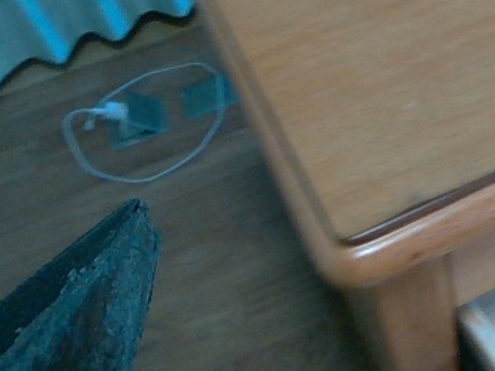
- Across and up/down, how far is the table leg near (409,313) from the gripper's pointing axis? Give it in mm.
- To line the gripper up with the table leg near (409,313) in its own frame, it should move 27 mm to the right and 165 mm down.
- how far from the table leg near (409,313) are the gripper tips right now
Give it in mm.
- The table leg near (409,313) is located 206 mm from the end effector's fingertips.
